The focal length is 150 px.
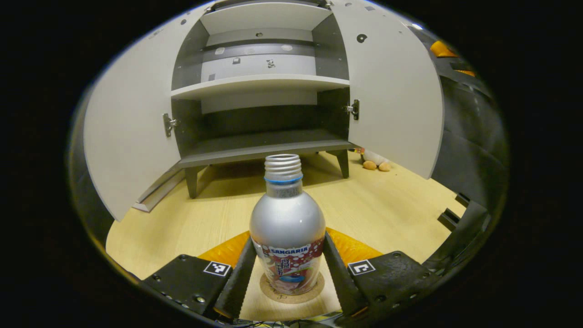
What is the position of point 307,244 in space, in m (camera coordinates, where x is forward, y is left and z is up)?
(0.088, -0.011, -0.061)

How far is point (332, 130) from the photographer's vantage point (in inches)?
17.72

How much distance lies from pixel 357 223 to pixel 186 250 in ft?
1.124

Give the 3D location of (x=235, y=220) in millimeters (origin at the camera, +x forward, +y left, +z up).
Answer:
(274, 118, -128)

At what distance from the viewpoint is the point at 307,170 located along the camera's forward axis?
1.529ft

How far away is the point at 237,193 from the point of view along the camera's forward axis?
365mm

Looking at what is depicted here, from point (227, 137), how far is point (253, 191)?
0.774ft

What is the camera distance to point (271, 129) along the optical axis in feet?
1.754

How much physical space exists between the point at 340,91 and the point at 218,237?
0.509 metres

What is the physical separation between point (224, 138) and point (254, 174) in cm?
17.6

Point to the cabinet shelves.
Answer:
[259,82]

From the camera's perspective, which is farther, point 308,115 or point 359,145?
point 308,115

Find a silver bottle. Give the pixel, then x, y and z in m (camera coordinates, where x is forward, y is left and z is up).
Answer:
[287,222], at (0.089, 0.002, -0.042)

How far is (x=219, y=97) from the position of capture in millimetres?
432

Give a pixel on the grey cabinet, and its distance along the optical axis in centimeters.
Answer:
(259, 150), 31.1 centimeters

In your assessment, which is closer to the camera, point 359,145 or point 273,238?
point 273,238

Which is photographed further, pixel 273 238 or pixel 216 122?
pixel 216 122

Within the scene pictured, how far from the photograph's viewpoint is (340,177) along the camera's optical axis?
0.417 m

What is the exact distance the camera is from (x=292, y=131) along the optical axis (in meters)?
0.484

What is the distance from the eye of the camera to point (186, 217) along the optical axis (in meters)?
0.263

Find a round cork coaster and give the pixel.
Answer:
(296,298)
